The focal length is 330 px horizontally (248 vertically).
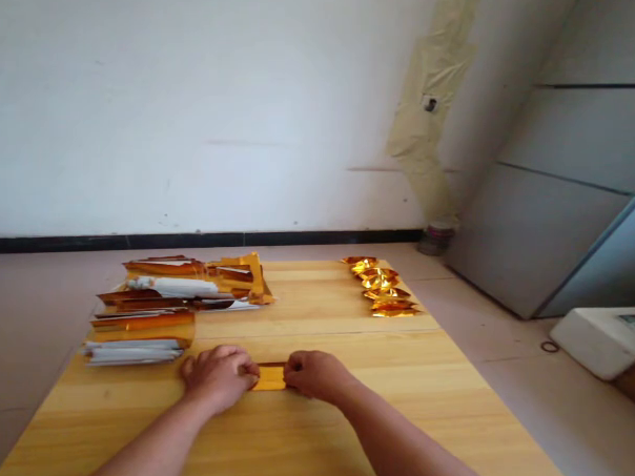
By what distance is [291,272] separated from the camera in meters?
0.74

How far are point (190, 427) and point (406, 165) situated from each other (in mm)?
1771

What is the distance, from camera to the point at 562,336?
4.192 feet

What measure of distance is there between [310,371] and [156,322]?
0.27 metres

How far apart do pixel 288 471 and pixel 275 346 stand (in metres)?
0.21

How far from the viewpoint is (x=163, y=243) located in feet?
5.68

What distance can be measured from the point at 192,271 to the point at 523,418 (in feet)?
3.46

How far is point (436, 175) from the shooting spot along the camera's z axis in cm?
187.1

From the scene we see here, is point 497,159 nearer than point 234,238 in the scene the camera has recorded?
Yes

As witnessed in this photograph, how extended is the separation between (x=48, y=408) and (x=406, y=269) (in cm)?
161.9

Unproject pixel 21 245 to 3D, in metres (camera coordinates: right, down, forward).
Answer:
(-1.555, 0.051, 1.626)

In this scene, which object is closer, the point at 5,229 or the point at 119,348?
the point at 119,348

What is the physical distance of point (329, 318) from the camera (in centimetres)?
58.7

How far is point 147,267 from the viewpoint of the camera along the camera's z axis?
637 mm

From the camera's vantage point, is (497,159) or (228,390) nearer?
(228,390)

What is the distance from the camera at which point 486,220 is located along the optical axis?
168.4 centimetres

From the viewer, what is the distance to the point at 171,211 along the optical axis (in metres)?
1.64

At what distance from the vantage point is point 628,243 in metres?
1.24

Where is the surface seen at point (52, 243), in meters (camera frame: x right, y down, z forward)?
(-1.372, 0.039, 1.615)

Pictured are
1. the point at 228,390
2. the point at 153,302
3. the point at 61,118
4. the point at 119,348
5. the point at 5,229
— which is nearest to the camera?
the point at 228,390

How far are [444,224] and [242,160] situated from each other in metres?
1.19

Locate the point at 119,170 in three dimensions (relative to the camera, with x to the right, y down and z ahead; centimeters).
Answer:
(-89.8, -40.6, 147.5)

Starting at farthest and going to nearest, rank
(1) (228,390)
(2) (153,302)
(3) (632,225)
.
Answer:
(3) (632,225) > (2) (153,302) > (1) (228,390)
